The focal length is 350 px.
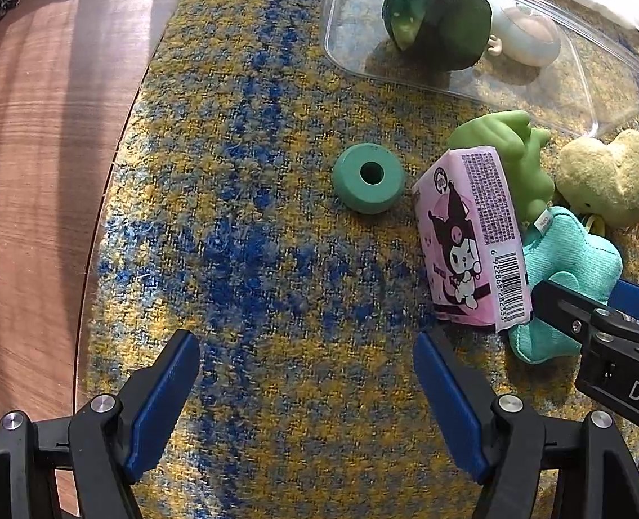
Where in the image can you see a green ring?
(369, 186)

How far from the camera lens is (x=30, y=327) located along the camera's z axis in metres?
0.153

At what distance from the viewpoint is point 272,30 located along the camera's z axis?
0.573 feet

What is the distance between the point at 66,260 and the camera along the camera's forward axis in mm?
158

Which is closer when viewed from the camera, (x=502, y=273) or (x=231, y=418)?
(x=502, y=273)

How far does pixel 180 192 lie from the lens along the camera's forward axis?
0.535 ft

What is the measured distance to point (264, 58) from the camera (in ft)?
0.565

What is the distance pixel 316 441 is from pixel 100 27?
30.2 cm

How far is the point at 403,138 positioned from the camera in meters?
0.179

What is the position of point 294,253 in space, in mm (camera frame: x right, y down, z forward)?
(-12, -3, 166)

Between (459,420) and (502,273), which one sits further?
(502,273)

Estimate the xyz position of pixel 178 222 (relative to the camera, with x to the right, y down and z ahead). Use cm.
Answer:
(-7.0, -1.8, 16.2)

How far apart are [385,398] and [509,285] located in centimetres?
8.3

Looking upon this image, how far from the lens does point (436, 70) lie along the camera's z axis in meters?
0.186

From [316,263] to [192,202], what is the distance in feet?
0.226

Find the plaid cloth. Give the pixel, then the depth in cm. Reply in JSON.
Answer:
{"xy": [253, 256], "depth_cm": 16.4}

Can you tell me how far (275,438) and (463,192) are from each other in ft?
0.467

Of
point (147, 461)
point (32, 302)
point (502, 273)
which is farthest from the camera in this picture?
point (32, 302)

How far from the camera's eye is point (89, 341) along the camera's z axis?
0.155 m
